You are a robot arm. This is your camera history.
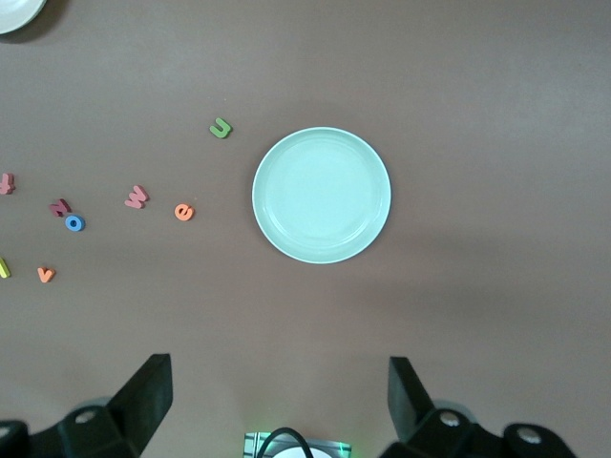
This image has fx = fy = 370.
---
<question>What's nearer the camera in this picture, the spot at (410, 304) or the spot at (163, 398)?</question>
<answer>the spot at (163, 398)</answer>
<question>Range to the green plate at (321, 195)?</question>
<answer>roughly 54.7 centimeters</answer>
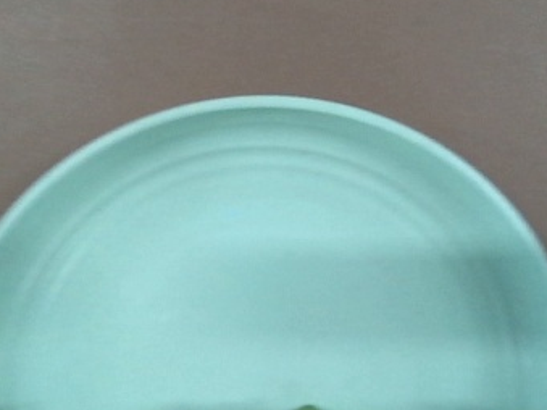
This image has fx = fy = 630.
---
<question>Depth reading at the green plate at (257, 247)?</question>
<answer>roughly 20.1 centimeters</answer>
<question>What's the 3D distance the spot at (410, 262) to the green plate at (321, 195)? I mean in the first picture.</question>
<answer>roughly 17.5 centimeters</answer>
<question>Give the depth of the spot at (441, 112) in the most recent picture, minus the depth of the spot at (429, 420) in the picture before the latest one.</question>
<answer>10.1 centimeters</answer>
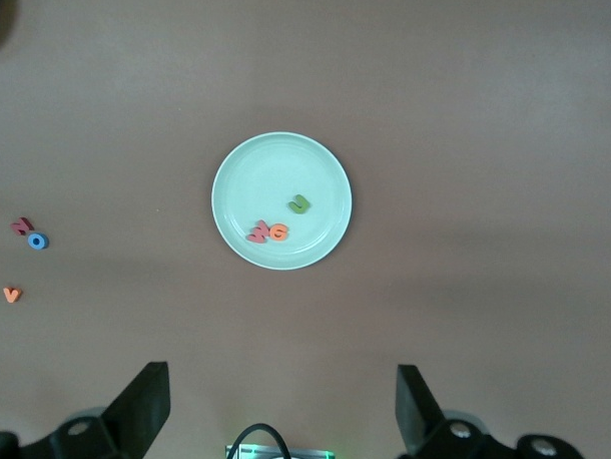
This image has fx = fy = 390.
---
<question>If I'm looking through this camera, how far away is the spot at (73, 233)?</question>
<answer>roughly 59.8 centimeters</answer>
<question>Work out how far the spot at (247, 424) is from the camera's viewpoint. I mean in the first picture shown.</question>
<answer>roughly 66.2 centimeters</answer>
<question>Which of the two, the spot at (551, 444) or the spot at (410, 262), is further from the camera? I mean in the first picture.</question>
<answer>the spot at (410, 262)</answer>
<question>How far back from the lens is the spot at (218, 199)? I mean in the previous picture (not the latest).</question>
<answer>roughly 19.8 centimeters</answer>
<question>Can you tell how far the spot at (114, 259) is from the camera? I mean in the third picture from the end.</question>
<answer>roughly 58.8 centimeters</answer>
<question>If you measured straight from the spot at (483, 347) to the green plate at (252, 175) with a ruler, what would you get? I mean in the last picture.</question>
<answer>roughly 45.4 centimeters</answer>
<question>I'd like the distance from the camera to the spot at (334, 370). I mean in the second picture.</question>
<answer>roughly 20.5 centimeters</answer>
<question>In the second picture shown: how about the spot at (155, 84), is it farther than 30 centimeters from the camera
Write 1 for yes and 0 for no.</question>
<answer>0</answer>
